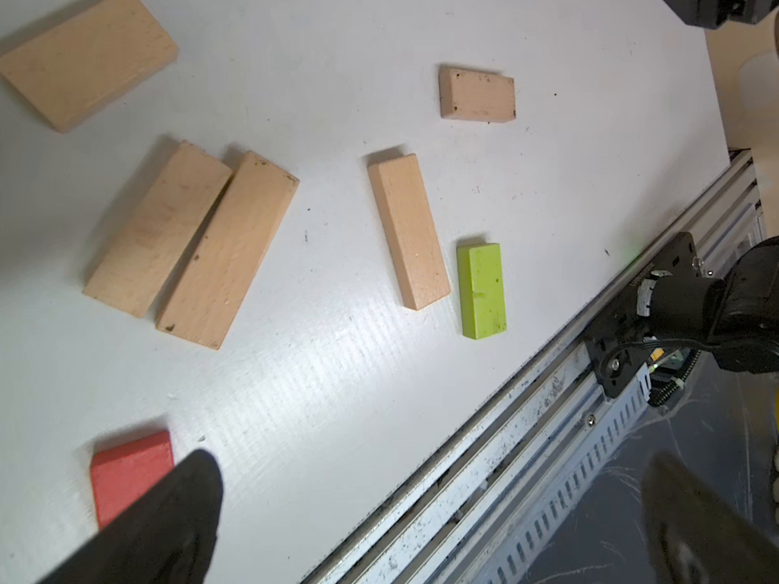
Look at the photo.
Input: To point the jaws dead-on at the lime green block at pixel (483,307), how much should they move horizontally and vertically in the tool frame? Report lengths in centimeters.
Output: right 3.6 centimetres and down 9.0 centimetres
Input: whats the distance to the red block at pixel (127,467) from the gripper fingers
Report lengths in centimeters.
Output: 16.3 centimetres
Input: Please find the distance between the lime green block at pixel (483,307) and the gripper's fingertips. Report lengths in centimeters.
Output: 20.3 centimetres
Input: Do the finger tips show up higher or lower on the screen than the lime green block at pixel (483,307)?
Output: lower
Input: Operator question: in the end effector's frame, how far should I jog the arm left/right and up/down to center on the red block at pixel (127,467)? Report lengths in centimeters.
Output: left 13.0 centimetres and down 8.0 centimetres
